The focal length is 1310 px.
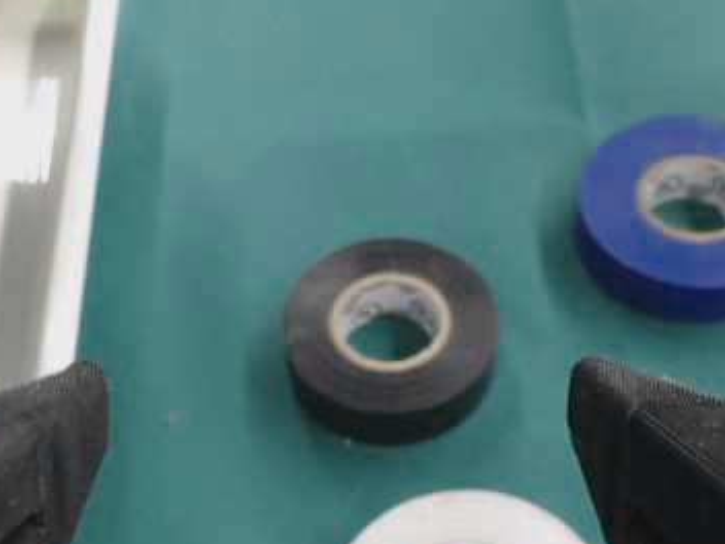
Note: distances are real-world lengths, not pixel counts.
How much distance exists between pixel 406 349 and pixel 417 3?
170 mm

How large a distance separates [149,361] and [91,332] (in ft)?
0.078

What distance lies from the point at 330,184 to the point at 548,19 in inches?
4.65

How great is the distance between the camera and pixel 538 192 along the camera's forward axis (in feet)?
1.524

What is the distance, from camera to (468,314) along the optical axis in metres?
0.410

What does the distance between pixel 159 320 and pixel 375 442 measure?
0.285 feet

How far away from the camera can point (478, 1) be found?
1.735 ft

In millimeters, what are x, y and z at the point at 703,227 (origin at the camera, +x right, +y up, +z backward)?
(114, 15, -447)

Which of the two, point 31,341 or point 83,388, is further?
point 31,341

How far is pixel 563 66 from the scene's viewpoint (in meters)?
0.503

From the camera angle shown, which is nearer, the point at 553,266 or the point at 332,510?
the point at 332,510

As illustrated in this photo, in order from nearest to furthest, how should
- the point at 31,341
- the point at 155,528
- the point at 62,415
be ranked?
the point at 62,415, the point at 155,528, the point at 31,341

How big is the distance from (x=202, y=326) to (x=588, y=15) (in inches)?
8.01

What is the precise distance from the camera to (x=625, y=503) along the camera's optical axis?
0.146 metres

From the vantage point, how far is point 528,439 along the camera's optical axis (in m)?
0.401

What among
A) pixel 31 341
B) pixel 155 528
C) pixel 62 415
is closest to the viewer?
pixel 62 415

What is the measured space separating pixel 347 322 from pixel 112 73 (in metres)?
0.162

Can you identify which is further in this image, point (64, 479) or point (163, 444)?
point (163, 444)

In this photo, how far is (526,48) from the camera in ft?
1.676

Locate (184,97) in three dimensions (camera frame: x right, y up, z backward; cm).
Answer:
(-6.7, 6.6, -50.1)

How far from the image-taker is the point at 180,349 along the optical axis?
1.398 ft

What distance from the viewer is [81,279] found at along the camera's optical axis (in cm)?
39.5

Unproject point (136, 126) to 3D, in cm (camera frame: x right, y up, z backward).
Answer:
(-8.4, 5.4, -49.3)
